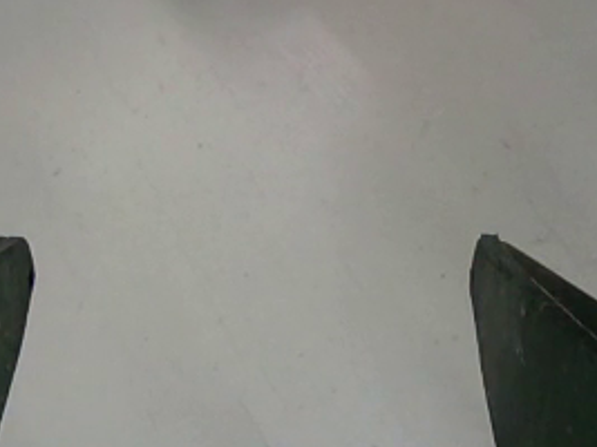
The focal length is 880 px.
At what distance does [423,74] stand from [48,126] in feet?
0.595

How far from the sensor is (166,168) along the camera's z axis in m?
0.388

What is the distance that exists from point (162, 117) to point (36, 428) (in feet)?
0.474

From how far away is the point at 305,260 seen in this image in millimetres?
354

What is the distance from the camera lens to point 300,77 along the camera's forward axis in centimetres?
38.1

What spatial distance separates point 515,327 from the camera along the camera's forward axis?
12.6cm

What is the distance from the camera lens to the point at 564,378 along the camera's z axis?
10.5 cm

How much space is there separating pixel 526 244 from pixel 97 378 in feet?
0.596

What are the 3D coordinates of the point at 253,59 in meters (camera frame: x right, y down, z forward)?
(-0.020, -0.074, 0.391)

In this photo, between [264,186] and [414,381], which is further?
[264,186]

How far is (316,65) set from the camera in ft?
1.247

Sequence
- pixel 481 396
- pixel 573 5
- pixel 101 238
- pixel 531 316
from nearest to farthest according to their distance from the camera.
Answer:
pixel 531 316 → pixel 481 396 → pixel 573 5 → pixel 101 238

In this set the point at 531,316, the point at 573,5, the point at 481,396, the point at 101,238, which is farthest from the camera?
the point at 101,238

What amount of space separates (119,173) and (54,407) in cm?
10.5

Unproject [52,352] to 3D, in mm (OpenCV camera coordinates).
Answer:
(-105, 54, 377)

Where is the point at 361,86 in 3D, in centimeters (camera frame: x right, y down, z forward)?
(2.6, -5.9, 37.0)

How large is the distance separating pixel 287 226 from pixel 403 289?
0.056m

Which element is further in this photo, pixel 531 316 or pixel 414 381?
pixel 414 381

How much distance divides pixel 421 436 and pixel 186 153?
158 millimetres

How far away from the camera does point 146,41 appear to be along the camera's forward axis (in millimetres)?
414

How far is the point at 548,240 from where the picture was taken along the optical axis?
326 millimetres

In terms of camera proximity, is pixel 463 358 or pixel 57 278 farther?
pixel 57 278

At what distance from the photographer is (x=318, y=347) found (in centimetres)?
34.1
